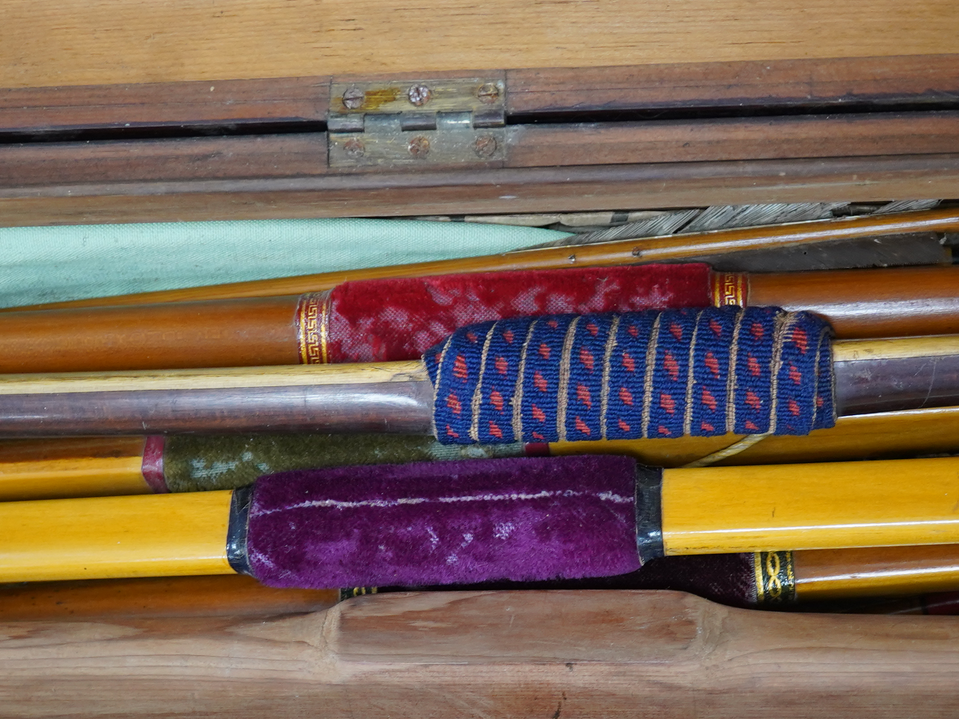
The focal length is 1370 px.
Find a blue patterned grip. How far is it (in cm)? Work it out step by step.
Location: (633, 376)
Opposite edges: (432, 383), (831, 369)
Apparent span = sqrt((831 - 432)^2 + (383 - 369)^2) = 399 px
Real span ≈ 11.0 cm
Depth = focal length * real span / apparent span = 1370 * 11.0 / 399 = 37.8 cm
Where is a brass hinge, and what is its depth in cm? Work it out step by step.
Location: (416, 123)
Opposite edges: (326, 127), (503, 120)
Apparent span = sqrt((503 - 326)^2 + (127 - 120)^2) = 177 px
Real span ≈ 5.1 cm
Depth = focal length * real span / apparent span = 1370 * 5.1 / 177 = 39.5 cm
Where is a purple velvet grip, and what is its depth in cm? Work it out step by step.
Location: (444, 522)
Opposite edges: (247, 533), (635, 515)
Apparent span = sqrt((635 - 247)^2 + (533 - 515)^2) = 388 px
Real span ≈ 11.0 cm
Depth = focal length * real span / apparent span = 1370 * 11.0 / 388 = 38.8 cm
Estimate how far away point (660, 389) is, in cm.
37.6
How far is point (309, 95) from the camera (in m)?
0.398
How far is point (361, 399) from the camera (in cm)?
39.9
